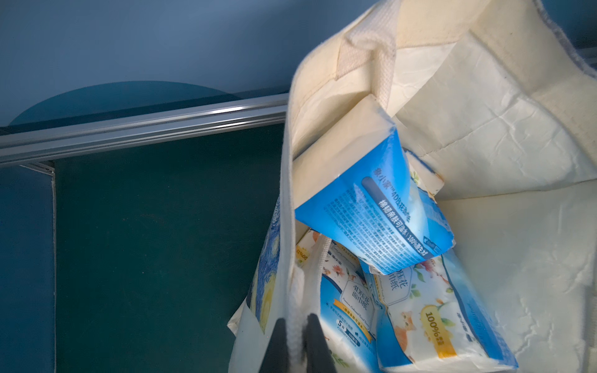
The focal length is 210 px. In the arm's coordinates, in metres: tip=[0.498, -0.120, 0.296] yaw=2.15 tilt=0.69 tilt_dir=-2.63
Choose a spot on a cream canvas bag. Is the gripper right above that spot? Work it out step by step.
Cream canvas bag: pixel (477, 76)
Spot straight below the gripper: (295, 310)
Error right in the picture ≈ 0.134 m
Error up in the picture ≈ 0.139 m
Picture right, in the arm's axes = (cos(yaw), sin(yaw)) = (cos(2.15), sin(2.15)) = (-0.547, 0.837)
Picture up, in the arm's axes = (-sin(yaw), cos(yaw)) = (-0.837, -0.547)
Move = error right * picture right + error up * picture up = 0.134 * (-0.547, 0.837) + 0.139 * (-0.837, -0.547) = (-0.190, 0.036) m
Target = tip + move = (0.498, -0.120) + (-0.190, 0.036) = (0.308, -0.084) m
Length of the move = sqrt((-0.190)^2 + 0.036^2) = 0.193 m
Lined up (within 0.02 m)? 0.193 >= 0.02, so no
